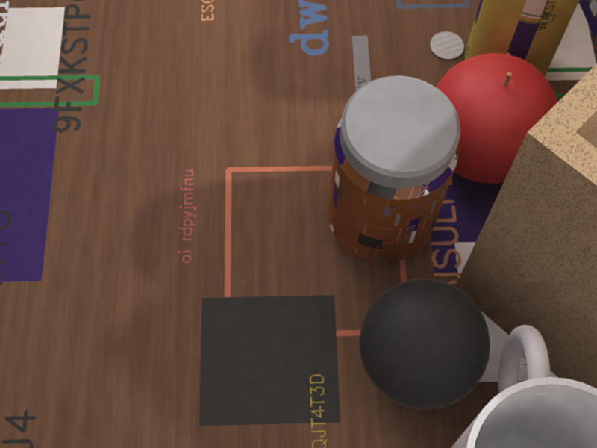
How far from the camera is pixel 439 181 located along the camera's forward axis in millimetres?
438

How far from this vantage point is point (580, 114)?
35.7cm

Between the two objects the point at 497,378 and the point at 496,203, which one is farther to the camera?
the point at 497,378

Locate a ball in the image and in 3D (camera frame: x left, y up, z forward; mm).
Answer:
(424, 343), at (-60, -57, 425)

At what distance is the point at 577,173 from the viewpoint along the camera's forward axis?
0.35m

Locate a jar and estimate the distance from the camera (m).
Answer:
(392,167), 0.420 m

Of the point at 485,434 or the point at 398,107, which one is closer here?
the point at 398,107

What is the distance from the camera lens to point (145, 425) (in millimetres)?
471

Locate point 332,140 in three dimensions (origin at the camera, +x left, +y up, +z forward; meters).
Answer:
(-0.021, 0.051, 0.548)

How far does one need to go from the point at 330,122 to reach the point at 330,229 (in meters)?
0.07

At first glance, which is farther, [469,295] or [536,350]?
[469,295]

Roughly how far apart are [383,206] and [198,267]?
12.5cm

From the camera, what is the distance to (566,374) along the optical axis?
1.560 ft

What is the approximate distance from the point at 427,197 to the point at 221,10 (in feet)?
0.75

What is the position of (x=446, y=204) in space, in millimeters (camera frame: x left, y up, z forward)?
(-88, 11, 530)

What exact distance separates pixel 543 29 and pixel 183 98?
0.22m

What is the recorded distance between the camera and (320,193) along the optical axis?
0.53 metres

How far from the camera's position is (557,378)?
1.253 ft

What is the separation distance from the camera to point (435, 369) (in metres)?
0.43
